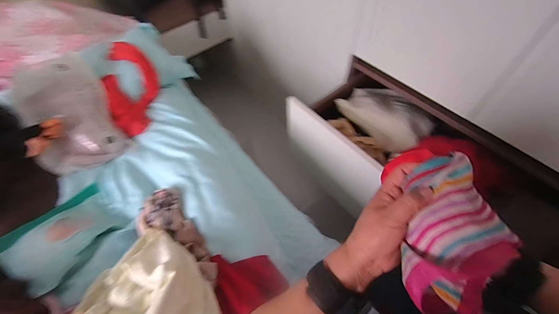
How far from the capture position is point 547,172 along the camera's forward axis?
0.618 m

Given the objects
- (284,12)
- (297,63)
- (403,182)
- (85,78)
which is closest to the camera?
(403,182)

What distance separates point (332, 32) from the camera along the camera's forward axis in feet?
3.348

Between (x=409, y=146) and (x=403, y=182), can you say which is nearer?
(x=403, y=182)

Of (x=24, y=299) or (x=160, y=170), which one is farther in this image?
(x=160, y=170)

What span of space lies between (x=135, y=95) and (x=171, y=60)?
20.0 cm

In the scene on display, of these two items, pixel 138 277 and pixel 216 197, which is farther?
pixel 216 197

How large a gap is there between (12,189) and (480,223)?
0.916m

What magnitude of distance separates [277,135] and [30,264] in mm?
1296

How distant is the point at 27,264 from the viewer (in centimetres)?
52.6

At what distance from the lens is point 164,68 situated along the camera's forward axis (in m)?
0.908

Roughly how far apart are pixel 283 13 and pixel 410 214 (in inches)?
44.31

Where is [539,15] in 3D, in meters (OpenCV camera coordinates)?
(0.474, -0.258, 0.478)

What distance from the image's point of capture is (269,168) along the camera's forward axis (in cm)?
179.6

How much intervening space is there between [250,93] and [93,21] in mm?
805

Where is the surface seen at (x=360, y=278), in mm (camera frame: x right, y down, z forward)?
(88, 132, 285)

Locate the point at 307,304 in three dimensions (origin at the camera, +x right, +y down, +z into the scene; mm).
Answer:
(30, 161, 285)

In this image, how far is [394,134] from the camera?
82.5 centimetres

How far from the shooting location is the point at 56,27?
103.5cm

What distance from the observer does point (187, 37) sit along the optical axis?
133.4cm

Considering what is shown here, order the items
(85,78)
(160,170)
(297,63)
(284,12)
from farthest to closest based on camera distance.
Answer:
1. (297,63)
2. (284,12)
3. (85,78)
4. (160,170)

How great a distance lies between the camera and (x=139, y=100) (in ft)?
2.651

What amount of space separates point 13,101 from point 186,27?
83.1 cm
